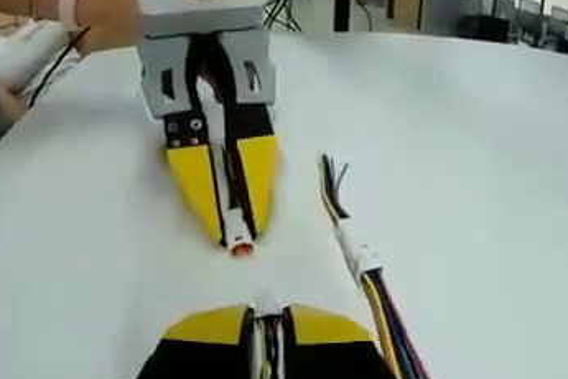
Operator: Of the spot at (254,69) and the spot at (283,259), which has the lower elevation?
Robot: The spot at (283,259)
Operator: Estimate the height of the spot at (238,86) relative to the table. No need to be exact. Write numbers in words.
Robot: Fifty-three millimetres
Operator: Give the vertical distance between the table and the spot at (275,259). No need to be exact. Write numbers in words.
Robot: Zero millimetres
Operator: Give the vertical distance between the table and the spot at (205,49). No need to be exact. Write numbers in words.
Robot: Sixty-seven millimetres
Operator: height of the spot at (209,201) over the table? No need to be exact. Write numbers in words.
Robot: Nineteen millimetres
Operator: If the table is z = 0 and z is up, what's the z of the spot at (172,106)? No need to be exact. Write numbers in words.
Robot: Forty-eight millimetres
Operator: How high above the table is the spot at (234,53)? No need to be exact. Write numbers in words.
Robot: Sixty-eight millimetres
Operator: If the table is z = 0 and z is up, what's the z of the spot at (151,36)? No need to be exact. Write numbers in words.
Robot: Eighty-one millimetres
